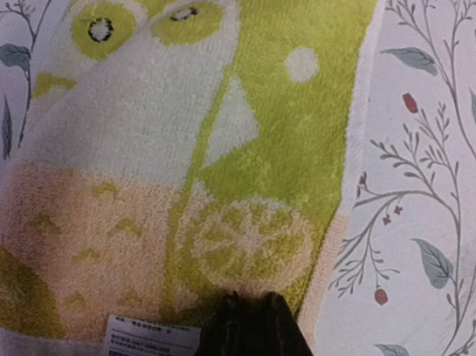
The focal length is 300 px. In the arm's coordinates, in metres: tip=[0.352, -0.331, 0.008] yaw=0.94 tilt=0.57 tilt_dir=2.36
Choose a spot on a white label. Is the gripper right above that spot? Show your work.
White label: at (135, 345)
Going straight down, the gripper lands at: (253, 306)
Error right in the image ~ -0.038 m
Error up in the image ~ -0.009 m
Image right, in the arm's axes = (cos(yaw), sin(yaw)) = (cos(0.94), sin(0.94)) = (0.590, 0.808)
Image up, in the arm's axes = (-sin(yaw), cos(yaw)) = (-0.808, 0.590)
Move = error right * image right + error up * image up = -0.038 * (0.590, 0.808) + (-0.009) * (-0.808, 0.590) = (-0.015, -0.036) m
Goal = tip + move = (0.352, -0.331) + (-0.015, -0.036) = (0.337, -0.367) m
Length of the move = sqrt((-0.015)**2 + (-0.036)**2) = 0.039 m
Lined up (within 0.02 m)? 0.039 >= 0.02, so no
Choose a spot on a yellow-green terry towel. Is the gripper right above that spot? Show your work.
Yellow-green terry towel: at (174, 177)
Going straight down, the gripper lands at: (253, 306)
Error right in the image ~ -0.024 m
Error up in the image ~ 0.045 m
Image right, in the arm's axes = (cos(yaw), sin(yaw)) = (cos(0.94), sin(0.94)) = (0.590, 0.808)
Image up, in the arm's axes = (-sin(yaw), cos(yaw)) = (-0.808, 0.590)
Move = error right * image right + error up * image up = -0.024 * (0.590, 0.808) + 0.045 * (-0.808, 0.590) = (-0.051, 0.007) m
Goal = tip + move = (0.352, -0.331) + (-0.051, 0.007) = (0.301, -0.324) m
Length of the move = sqrt((-0.051)**2 + 0.007**2) = 0.051 m
Lined up (within 0.02 m)? 0.051 >= 0.02, so no
